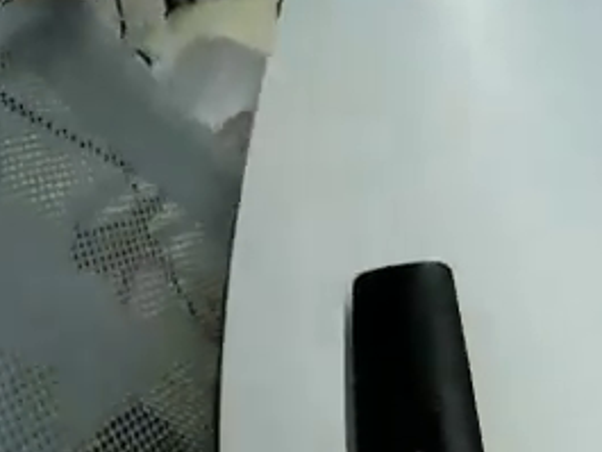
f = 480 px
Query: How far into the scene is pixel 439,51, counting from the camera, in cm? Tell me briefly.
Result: Looking through the camera, pixel 439,51 is about 34.2 centimeters away.
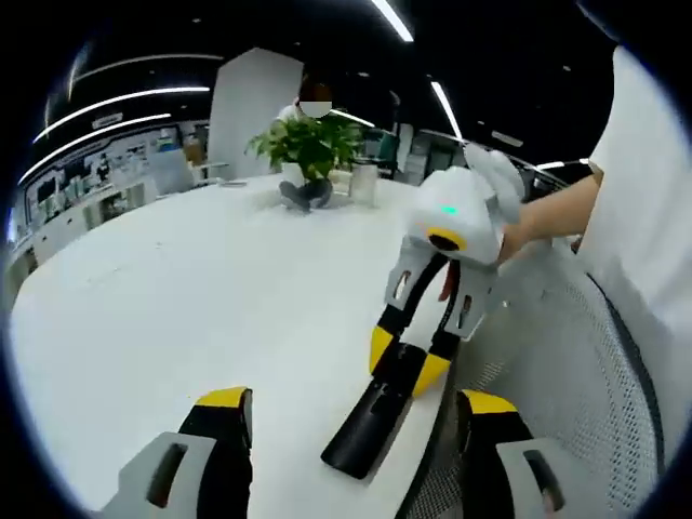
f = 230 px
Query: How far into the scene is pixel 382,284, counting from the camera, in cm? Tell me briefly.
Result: Looking through the camera, pixel 382,284 is about 37.6 centimeters away.
